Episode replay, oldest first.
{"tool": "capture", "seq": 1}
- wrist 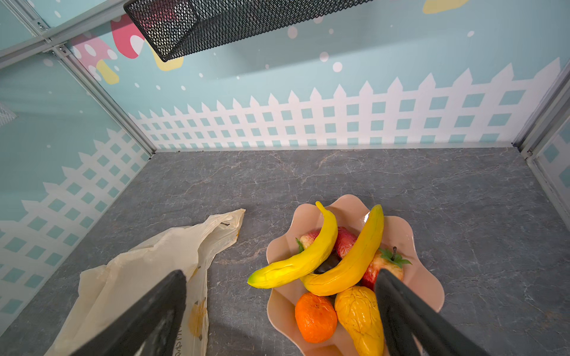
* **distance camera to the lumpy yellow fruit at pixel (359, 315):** 27 cm
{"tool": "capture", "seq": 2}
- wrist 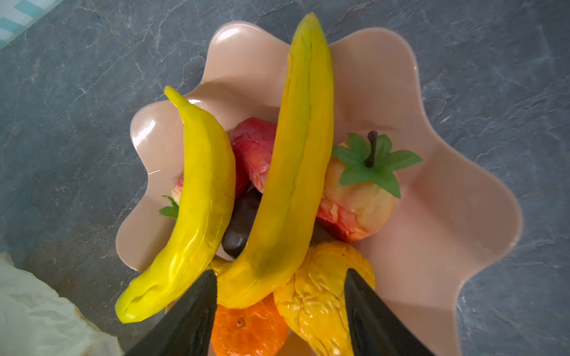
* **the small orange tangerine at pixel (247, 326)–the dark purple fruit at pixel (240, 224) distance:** 6 cm
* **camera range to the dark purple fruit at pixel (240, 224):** 15 cm
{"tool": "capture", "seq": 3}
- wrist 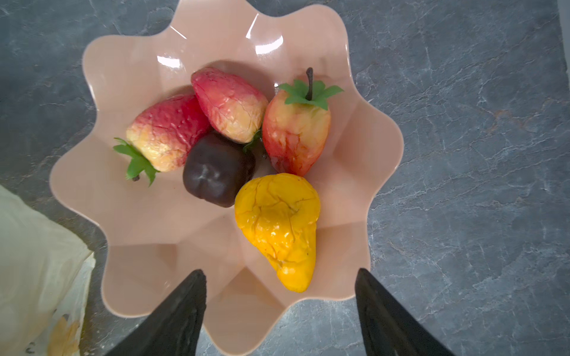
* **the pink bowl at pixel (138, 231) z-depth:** 18 cm
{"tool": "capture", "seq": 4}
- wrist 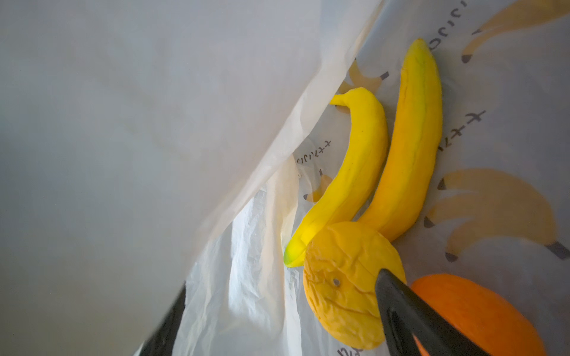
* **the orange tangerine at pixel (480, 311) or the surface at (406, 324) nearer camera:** the surface at (406, 324)
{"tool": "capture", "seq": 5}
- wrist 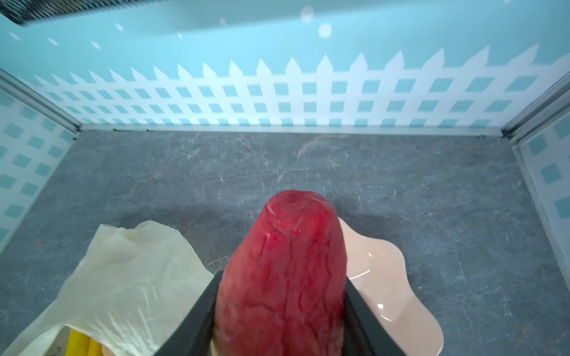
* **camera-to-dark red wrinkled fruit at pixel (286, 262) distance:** 7 cm
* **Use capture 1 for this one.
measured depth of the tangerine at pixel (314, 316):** 28 cm
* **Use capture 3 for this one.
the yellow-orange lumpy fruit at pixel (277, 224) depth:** 14 cm
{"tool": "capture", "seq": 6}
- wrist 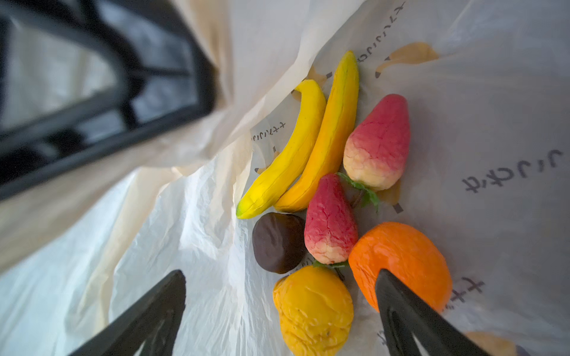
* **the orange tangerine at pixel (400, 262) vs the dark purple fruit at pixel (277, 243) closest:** the orange tangerine
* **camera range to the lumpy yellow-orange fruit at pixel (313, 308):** 15 cm
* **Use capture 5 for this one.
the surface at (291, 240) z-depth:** 7 cm
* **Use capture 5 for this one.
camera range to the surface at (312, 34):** 33 cm
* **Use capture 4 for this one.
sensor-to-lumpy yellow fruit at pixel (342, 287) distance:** 11 cm
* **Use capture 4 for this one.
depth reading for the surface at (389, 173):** 15 cm
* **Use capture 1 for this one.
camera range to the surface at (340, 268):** 29 cm
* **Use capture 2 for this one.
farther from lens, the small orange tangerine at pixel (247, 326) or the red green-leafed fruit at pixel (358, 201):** the small orange tangerine
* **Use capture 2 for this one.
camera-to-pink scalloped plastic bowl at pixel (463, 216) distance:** 11 cm
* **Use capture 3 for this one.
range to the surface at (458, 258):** 20 cm
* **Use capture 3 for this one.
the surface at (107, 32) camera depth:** 22 cm
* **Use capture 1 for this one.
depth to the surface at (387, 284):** 8 cm
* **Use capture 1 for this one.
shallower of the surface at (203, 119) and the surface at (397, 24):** the surface at (397, 24)
